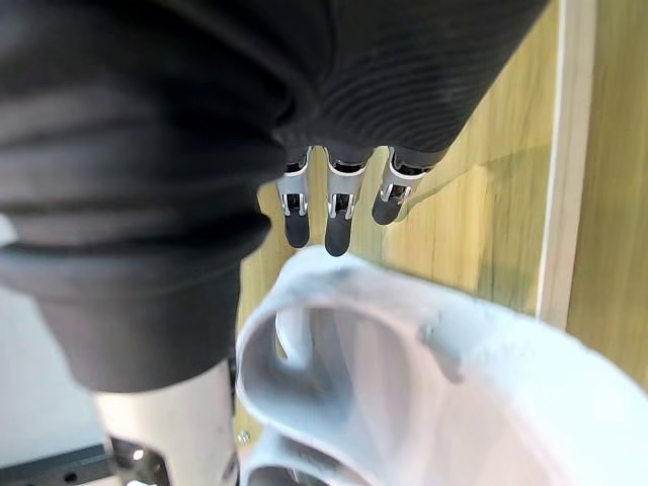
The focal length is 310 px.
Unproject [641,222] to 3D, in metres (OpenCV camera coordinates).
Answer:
(0.172, -0.017, 0.157)

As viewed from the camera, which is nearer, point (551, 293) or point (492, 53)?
point (492, 53)

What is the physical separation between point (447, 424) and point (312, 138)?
0.116 meters

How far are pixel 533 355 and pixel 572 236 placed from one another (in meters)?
0.048

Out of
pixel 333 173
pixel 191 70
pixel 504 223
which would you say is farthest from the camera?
pixel 333 173

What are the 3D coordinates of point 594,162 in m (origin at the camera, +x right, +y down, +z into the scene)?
(0.133, -0.044, 0.144)

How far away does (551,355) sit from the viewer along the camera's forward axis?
0.336 ft

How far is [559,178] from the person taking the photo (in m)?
0.098

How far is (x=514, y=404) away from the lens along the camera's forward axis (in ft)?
0.302

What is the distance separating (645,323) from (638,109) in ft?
0.380

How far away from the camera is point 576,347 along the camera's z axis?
10.7cm

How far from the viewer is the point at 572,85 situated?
0.091 meters

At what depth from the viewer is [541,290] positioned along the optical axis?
10.5 cm

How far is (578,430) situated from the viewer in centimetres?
8.5

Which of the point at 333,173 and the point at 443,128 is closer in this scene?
the point at 443,128

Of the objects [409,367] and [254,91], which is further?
[409,367]

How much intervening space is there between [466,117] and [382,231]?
8.4cm

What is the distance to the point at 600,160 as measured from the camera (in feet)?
0.471

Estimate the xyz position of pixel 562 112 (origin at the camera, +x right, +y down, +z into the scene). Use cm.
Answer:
(7.3, -4.2, 9.0)

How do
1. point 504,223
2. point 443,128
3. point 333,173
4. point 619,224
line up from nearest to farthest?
point 443,128 < point 504,223 < point 333,173 < point 619,224

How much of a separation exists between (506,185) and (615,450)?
81 mm

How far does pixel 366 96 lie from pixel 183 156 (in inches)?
1.52

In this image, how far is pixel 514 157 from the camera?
9.3 cm
